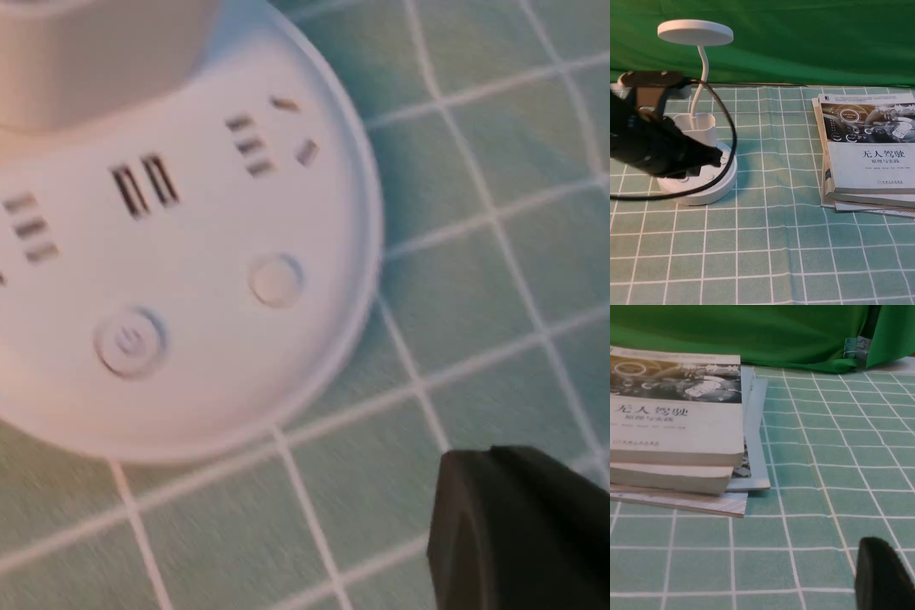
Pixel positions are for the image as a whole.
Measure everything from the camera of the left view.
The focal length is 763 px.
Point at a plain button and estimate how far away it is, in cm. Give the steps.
Location: (277, 279)
Opposite edges: (261, 263), (291, 303)
Size in pixels = sqrt((291 - 261)**2 + (303 - 263)**2) = 50 px
Physical size ~ 1.2 cm
Distance = focal length * physical size / size in pixels = 763 * 1.2 / 50 = 18.3 cm
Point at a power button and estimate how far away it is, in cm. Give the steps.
Location: (131, 341)
Opposite edges: (111, 315), (148, 370)
Size in pixels = sqrt((148 - 111)**2 + (370 - 315)**2) = 66 px
Physical size ~ 1.5 cm
Distance = focal length * physical size / size in pixels = 763 * 1.5 / 66 = 17.3 cm
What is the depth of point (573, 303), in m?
0.242
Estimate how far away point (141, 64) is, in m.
0.164
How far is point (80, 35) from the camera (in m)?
0.141
